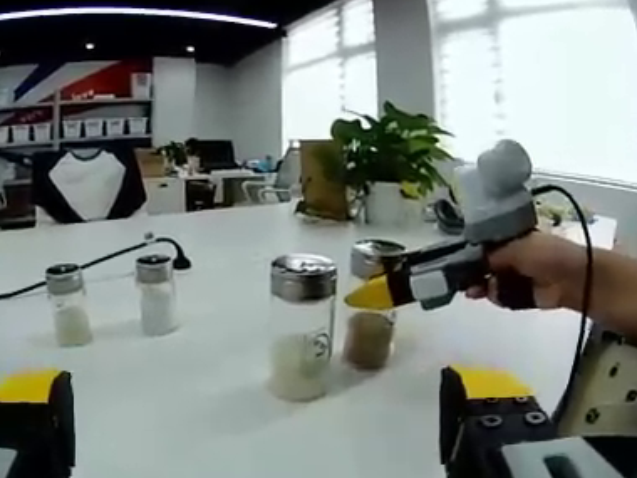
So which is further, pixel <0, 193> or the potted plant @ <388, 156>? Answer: pixel <0, 193>
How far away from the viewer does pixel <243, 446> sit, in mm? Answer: 227mm
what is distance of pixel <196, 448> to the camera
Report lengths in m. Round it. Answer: 0.22m
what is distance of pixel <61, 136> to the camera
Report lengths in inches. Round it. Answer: 144in
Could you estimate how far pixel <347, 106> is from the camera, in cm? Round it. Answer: 345cm
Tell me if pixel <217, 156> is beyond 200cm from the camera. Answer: yes
